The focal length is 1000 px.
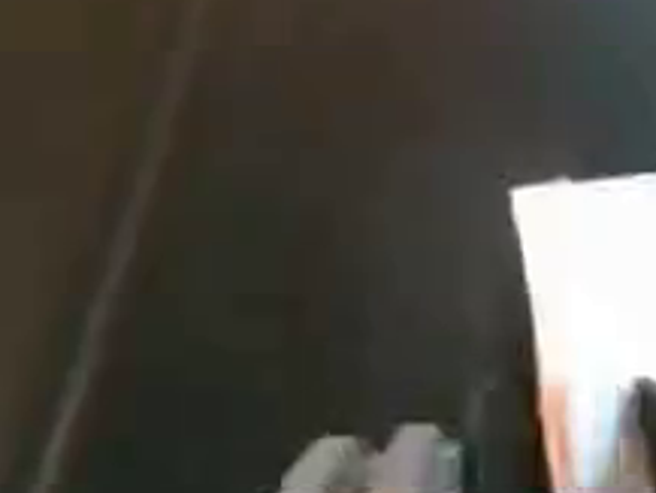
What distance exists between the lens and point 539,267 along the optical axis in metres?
0.28

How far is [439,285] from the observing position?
30.6 centimetres

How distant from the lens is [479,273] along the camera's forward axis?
12.06 inches

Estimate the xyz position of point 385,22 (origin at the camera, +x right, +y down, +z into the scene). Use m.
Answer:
(0.025, -0.094, 0.418)

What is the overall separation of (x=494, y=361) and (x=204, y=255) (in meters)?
0.11

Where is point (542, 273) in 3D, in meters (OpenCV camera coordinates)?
(0.061, 0.008, 0.279)

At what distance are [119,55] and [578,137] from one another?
0.21 meters

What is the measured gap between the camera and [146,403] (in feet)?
0.99

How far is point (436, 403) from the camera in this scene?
0.906 feet

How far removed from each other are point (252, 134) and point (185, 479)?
0.478ft

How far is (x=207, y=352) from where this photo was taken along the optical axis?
0.31 m

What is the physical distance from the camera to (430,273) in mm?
311

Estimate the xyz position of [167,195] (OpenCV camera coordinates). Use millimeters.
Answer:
(-54, -19, 367)

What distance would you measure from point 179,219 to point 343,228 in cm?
5.9

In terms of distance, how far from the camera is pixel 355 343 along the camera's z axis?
0.30 meters

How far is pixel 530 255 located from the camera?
0.28 meters

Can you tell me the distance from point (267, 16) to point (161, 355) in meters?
0.18

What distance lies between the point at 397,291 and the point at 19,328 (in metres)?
0.12
